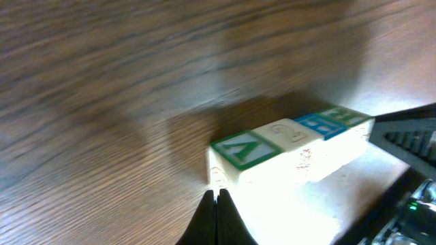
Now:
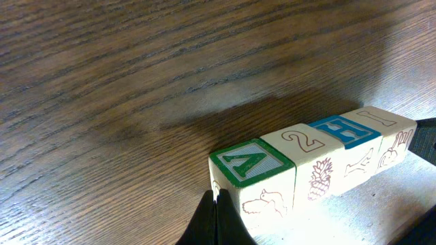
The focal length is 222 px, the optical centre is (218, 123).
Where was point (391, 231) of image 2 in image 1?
[356, 208]
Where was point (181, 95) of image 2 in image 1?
[178, 84]
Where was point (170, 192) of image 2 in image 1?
[165, 177]
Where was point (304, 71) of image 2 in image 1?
[289, 63]
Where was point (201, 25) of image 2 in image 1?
[198, 17]
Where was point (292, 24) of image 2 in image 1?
[280, 19]
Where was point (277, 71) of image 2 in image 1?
[266, 62]
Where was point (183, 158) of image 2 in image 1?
[178, 144]
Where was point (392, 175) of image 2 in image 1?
[357, 161]
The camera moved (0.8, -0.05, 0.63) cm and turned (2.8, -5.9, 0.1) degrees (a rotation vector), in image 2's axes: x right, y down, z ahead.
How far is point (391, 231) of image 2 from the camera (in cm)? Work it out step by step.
Match in image 1: (356, 208)
Lens distortion: small
Corrected for the turn = (356, 208) rotated by (-2.8, 5.9, -0.1) degrees = (394, 227)
Parallax in y = 227 − 231 = -4 px, too small to triangulate
Depth ≈ 27.7 cm
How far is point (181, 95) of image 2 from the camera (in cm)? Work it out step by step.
Match in image 1: (178, 84)
Lens distortion: small
Corrected for the turn = (178, 84) rotated by (-2.8, 5.9, -0.1) degrees = (201, 96)
Parallax in x = 201 − 181 = 20 px
Pixels from centre = 201 − 218 = -17 px
Depth = (focal length × move right − pixels from centre × move ahead) / parallax = (222 × 0.8 − (-17) × 0.63) / 20 = (177.6 − (-10.71)) / 20 = 188.31 / 20 = 9.4 cm
